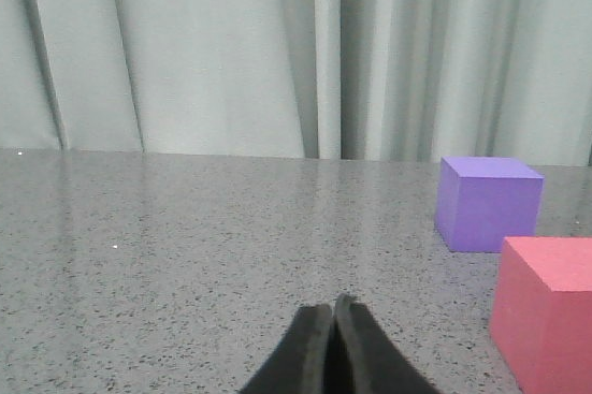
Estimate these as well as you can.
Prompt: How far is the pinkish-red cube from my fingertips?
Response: Around 0.157 m

